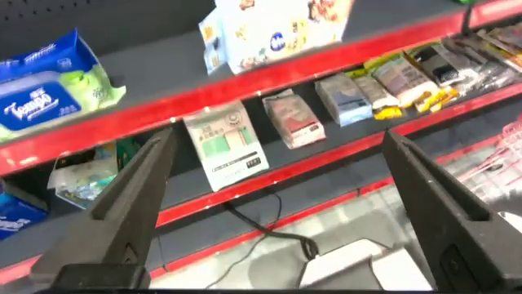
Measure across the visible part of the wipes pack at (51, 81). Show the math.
Real size: about 9.3 cm
Edge pixels: (41, 48), (64, 119)
Apparent size = sqrt((64 - 41)^2 + (119 - 48)^2) = 75 px
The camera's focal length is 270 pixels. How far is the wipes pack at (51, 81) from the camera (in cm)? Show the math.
Depth = focal length * real size / apparent size = 270 * 9.3 / 75 = 33.5 cm
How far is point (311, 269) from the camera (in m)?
0.991
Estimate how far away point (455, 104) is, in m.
0.886
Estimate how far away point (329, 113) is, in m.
0.882
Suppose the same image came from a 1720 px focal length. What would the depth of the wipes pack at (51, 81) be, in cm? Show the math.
Depth = focal length * real size / apparent size = 1720 * 9.3 / 75 = 213.3 cm
